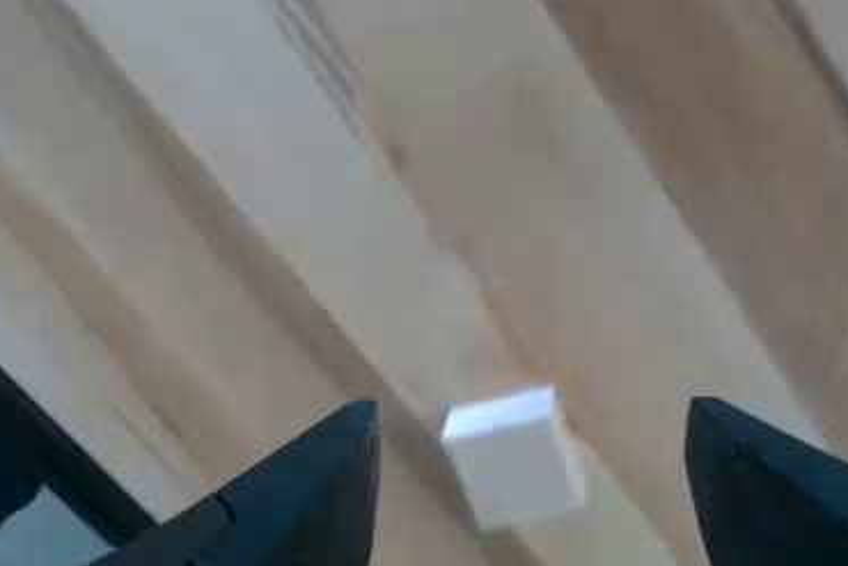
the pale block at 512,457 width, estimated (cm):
3.5
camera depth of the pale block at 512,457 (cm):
20.9
